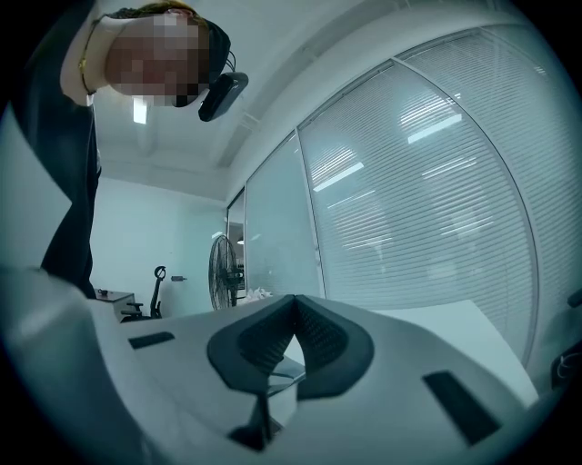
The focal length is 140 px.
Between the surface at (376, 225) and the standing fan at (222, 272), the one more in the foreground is the surface at (376, 225).
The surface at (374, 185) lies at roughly 64.4 cm from the camera.
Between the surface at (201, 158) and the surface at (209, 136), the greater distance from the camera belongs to the surface at (201, 158).
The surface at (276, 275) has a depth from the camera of 114.3 cm.
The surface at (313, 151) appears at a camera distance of 100.2 cm.
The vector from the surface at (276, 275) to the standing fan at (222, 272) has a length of 51.6 cm.
